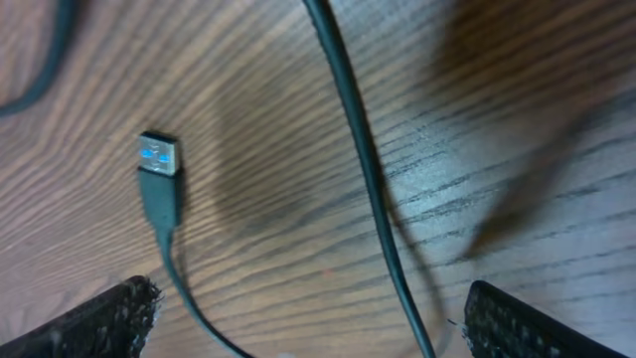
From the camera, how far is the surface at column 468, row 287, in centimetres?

I'd estimate 11.3 cm.

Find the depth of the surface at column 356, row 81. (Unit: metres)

Maybe 0.080 m.

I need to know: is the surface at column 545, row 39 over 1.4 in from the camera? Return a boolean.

true

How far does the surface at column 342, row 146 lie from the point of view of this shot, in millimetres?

Around 92 mm.

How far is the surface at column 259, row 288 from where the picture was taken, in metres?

I'd say 0.152 m.

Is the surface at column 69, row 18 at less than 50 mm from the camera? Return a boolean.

false

